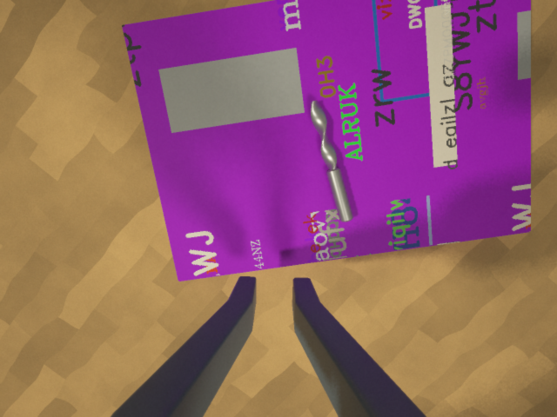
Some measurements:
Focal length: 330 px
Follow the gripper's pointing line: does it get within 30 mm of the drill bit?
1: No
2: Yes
1
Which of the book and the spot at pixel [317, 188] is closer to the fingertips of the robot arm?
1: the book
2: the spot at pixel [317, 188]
2
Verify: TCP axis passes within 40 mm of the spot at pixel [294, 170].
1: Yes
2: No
2
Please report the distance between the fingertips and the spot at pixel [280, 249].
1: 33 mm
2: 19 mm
1
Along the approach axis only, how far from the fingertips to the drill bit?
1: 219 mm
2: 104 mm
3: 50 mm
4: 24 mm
4
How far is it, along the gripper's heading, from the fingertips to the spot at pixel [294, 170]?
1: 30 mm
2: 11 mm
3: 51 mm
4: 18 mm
1
